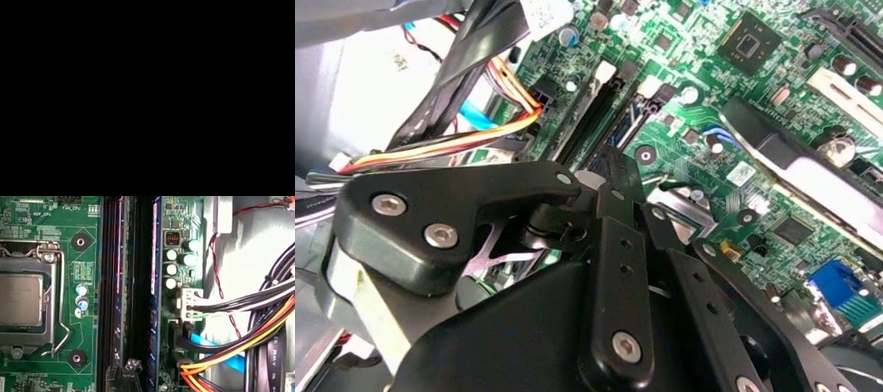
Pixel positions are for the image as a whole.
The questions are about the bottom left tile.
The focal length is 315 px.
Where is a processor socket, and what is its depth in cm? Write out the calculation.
Pixel: (18, 302)
Edges: (17, 325), (19, 274)
Apparent size = sqrt((19 - 17)^2 + (325 - 274)^2) = 51 px
Actual size: about 3.2 cm
Distance from the camera = focal length * actual size / apparent size = 315 * 3.2 / 51 = 19.8 cm
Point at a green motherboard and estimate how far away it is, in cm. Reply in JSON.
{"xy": [9, 198], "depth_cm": 20.3}
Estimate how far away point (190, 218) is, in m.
0.207
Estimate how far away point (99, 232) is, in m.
0.204
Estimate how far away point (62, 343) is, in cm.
19.9
